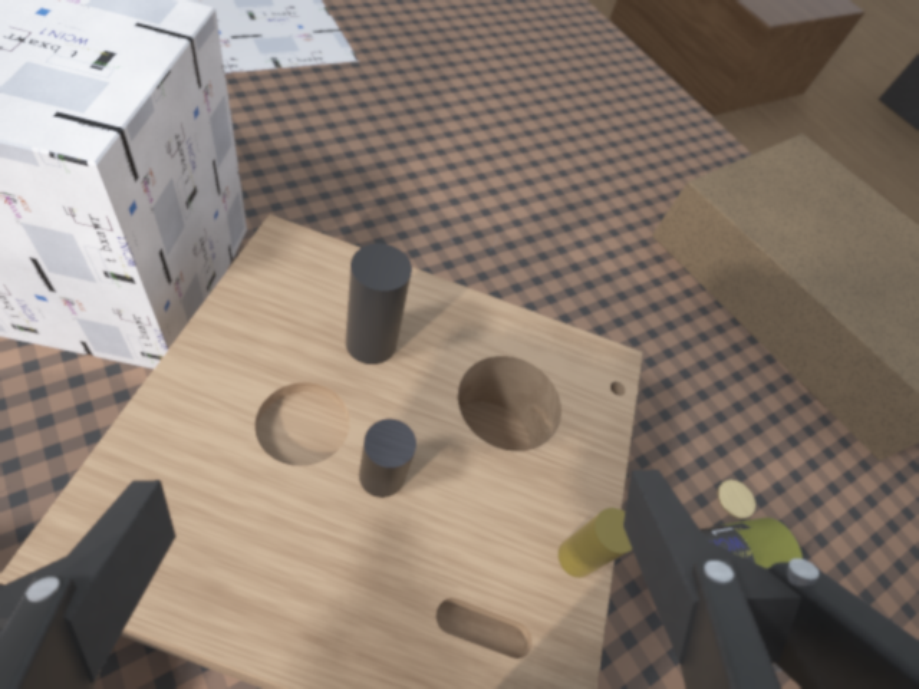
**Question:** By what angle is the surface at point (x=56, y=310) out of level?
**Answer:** 90 deg

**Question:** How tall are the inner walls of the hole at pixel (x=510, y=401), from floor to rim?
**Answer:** 45 millimeters

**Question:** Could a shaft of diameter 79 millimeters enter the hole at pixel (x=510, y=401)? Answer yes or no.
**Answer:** no

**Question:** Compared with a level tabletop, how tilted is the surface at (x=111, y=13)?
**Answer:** 0 deg

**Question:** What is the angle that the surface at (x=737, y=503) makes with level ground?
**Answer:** 0 deg

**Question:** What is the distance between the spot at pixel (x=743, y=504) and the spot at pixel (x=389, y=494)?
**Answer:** 209 millimeters

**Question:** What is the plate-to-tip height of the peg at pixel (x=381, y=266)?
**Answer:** 51 millimeters

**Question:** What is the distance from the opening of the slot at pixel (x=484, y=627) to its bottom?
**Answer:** 10 millimeters

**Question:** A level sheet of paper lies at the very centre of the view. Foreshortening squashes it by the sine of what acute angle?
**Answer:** 55 deg

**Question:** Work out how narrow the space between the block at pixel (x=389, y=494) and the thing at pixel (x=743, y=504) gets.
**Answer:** 77 millimeters

